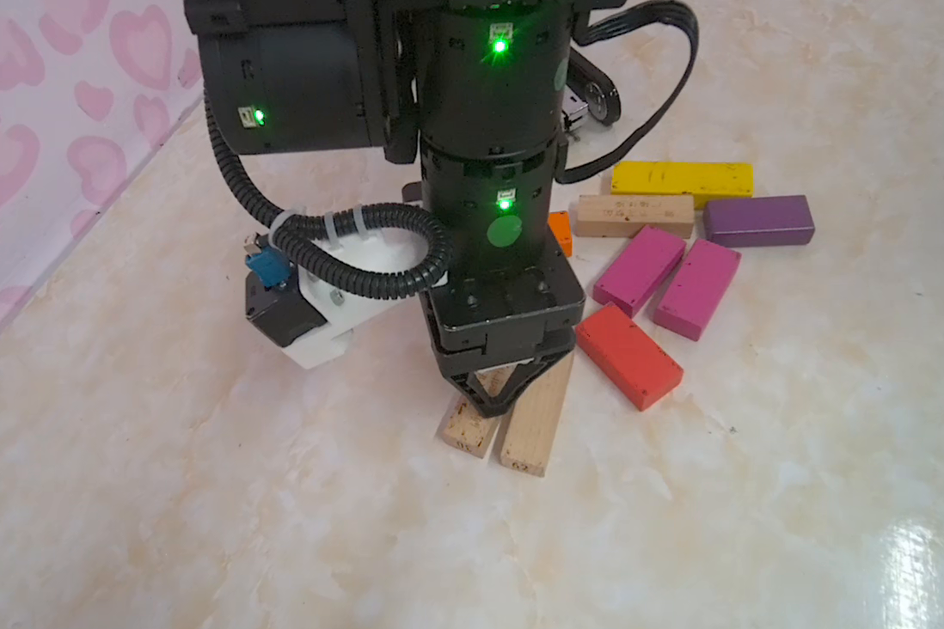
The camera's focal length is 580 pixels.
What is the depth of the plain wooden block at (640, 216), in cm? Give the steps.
Physical size ≈ 7.7 cm
Opposite edges: (576, 216), (695, 216)
Size in the image = 695 - 576 = 119 px
Depth = focal length · physical size / size in the image = 580 · 7.7 / 119 = 37.5 cm
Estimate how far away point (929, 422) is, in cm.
29.9
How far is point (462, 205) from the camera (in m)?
0.21
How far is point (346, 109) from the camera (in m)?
0.18
